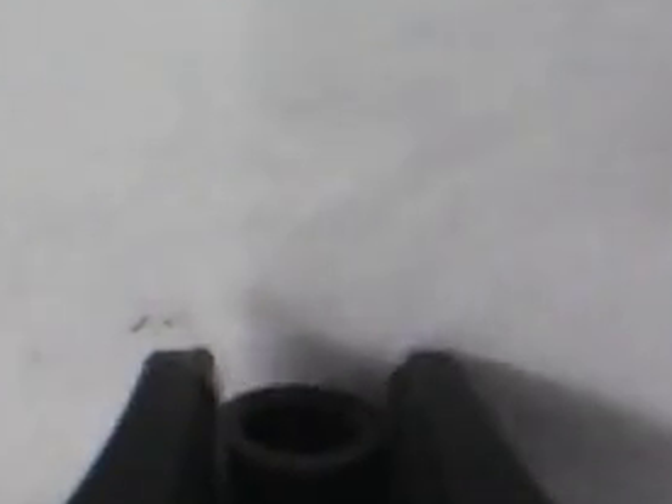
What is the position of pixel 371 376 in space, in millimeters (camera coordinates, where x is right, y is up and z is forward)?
(3, -12, 121)

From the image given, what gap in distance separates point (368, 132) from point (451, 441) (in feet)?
0.103

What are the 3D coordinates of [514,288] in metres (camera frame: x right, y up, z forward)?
(0.016, -0.003, 0.111)

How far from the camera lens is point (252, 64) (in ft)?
0.380

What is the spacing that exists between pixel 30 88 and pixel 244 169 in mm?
28

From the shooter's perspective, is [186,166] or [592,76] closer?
[592,76]

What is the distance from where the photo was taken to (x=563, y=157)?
0.345 ft

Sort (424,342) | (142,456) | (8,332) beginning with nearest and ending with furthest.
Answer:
(142,456)
(424,342)
(8,332)

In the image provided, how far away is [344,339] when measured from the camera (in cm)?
12.1

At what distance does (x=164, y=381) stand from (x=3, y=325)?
4.3 cm

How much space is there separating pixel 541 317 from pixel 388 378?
0.053 feet

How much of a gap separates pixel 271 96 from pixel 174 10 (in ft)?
0.044

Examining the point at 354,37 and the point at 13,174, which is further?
the point at 13,174

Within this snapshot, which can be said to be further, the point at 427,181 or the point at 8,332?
the point at 8,332

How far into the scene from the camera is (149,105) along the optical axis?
0.402 feet

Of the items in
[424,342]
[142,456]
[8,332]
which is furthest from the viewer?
[8,332]

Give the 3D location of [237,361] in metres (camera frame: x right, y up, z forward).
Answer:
(-0.010, -0.011, 0.128)

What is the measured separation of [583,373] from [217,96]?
0.044 metres

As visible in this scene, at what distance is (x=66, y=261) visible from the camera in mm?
134

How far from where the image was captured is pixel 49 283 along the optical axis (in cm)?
13.6

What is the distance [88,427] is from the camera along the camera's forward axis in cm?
14.0

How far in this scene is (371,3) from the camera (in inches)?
4.26

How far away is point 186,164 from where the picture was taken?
4.84 inches
